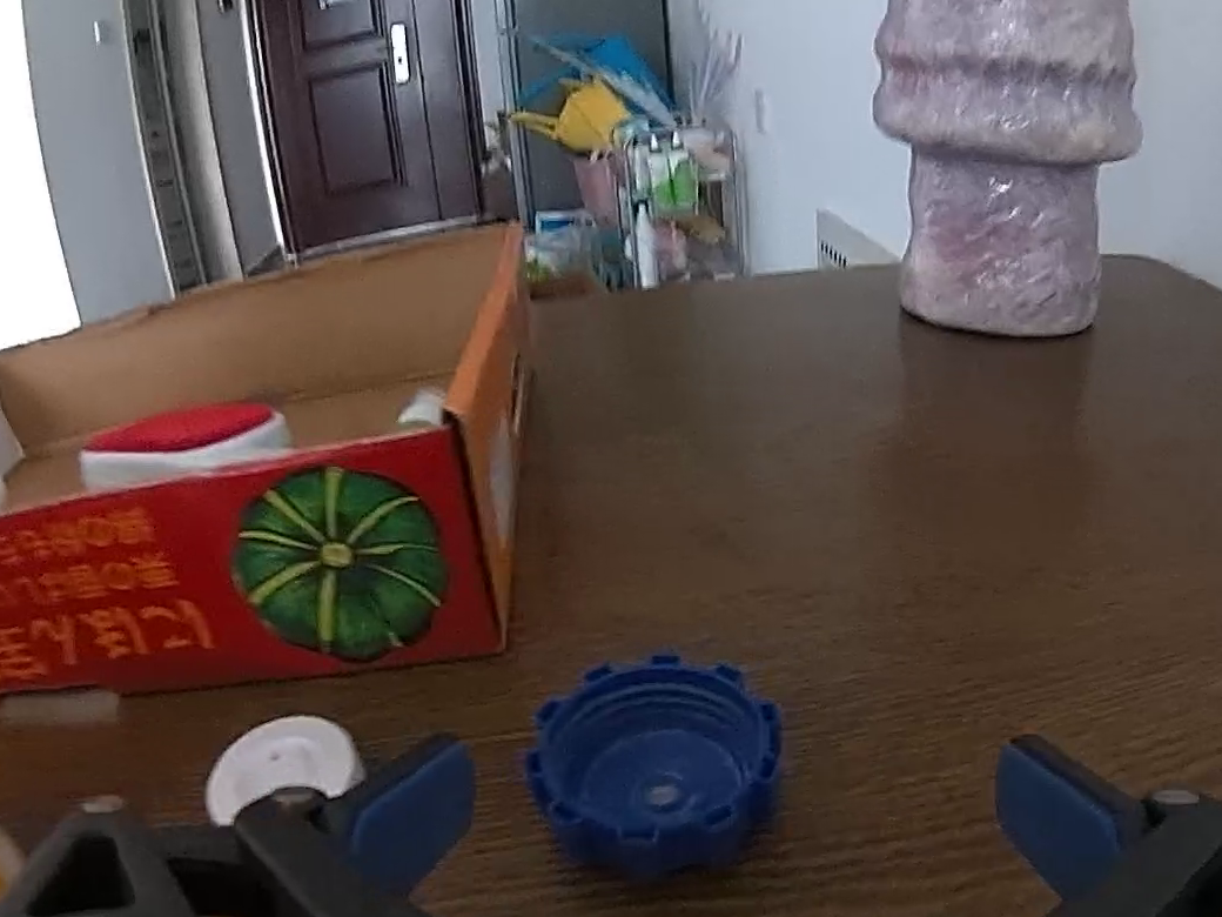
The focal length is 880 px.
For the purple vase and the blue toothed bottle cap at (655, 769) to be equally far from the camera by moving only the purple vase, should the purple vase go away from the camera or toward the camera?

Toward the camera

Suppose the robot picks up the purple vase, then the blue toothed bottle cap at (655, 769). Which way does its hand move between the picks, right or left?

Left

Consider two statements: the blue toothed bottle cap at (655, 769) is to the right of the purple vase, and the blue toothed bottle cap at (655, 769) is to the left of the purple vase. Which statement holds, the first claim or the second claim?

The second claim

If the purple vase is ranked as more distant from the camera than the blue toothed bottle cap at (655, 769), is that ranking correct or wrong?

Correct

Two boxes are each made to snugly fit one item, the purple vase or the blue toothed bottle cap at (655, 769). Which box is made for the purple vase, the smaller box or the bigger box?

The bigger box

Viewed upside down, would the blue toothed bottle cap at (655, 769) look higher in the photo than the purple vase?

Yes

